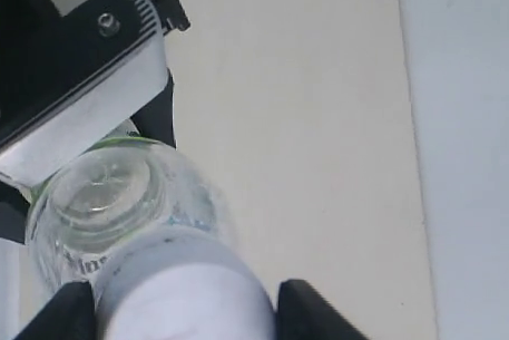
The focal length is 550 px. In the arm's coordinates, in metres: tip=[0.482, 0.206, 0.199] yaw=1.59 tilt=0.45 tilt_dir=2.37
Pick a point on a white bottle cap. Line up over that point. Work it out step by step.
White bottle cap: at (187, 319)
Spot straight below the gripper: (52, 207)
Error right in the picture ≈ -0.006 m (measured parallel to the ground, though from here the point appears right of the landing spot)
Error up in the picture ≈ 0.006 m (measured parallel to the ground, though from here the point appears below the landing spot)
Picture right, in the arm's axes = (cos(yaw), sin(yaw)) = (cos(1.59), sin(1.59)) = (-0.019, 1.000)
Picture up, in the arm's axes = (-sin(yaw), cos(yaw)) = (-1.000, -0.019)
Move = error right · picture right + error up · picture up = -0.006 · (-0.019, 1.000) + 0.006 · (-1.000, -0.019) = (-0.006, -0.006) m
Target = tip + move = (0.482, 0.206) + (-0.006, -0.006) = (0.476, 0.200) m
Length of the move = √((-0.006)² + (-0.006)²) = 0.008 m
Lined up already (within 0.02 m)? 0.008 < 0.02, so yes
